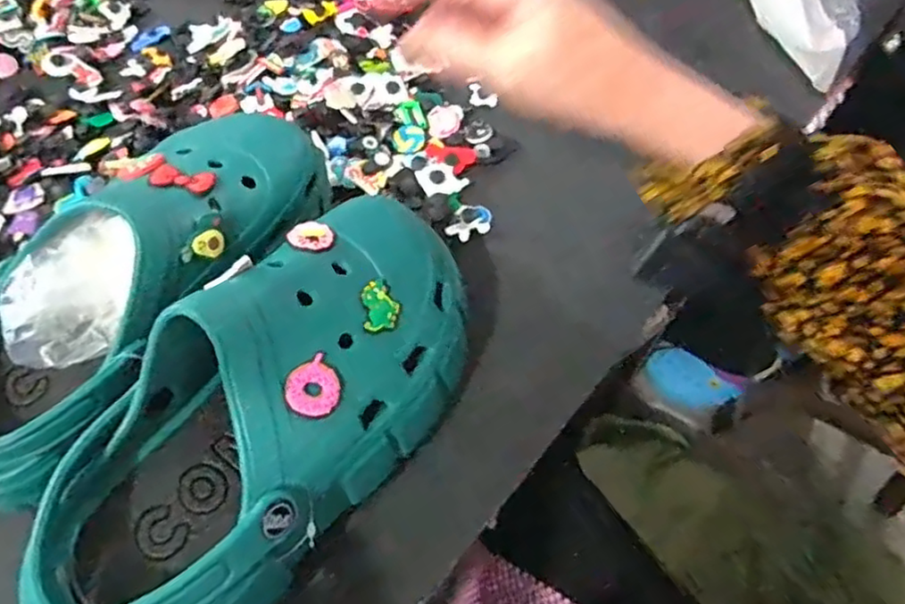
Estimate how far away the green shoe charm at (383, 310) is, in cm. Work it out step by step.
Endpoints: (379, 279), (379, 333)
True size ≈ 2.8 cm
Apparent size = 333 - 279 = 54 px
Focal length ≈ 640 px
Depth = focal length * true size / apparent size = 640 * 2.8 / 54 = 33.2 cm
